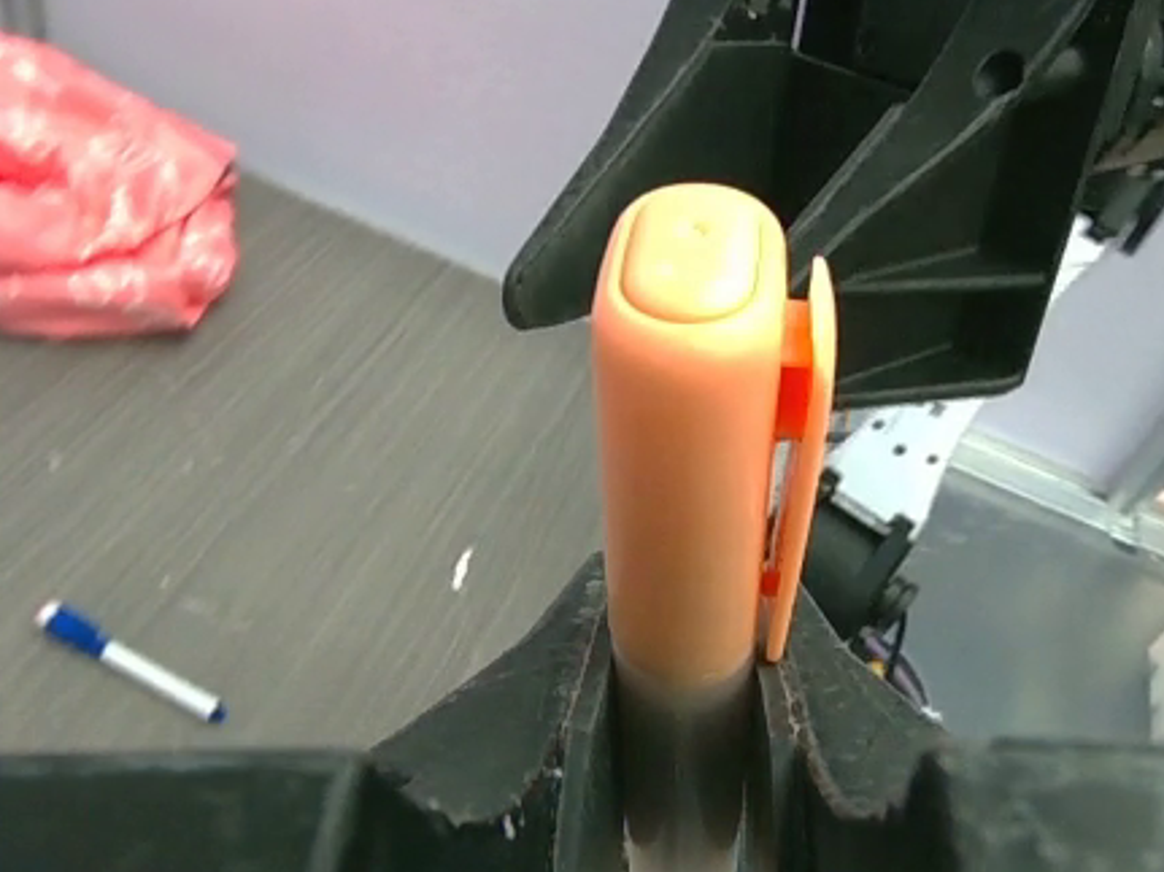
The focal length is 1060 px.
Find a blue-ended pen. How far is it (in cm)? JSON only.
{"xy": [60, 622], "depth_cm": 54.1}
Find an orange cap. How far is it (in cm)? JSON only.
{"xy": [708, 360], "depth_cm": 7.4}
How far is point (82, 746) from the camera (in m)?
0.514
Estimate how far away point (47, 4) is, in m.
0.871
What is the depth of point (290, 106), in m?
0.871
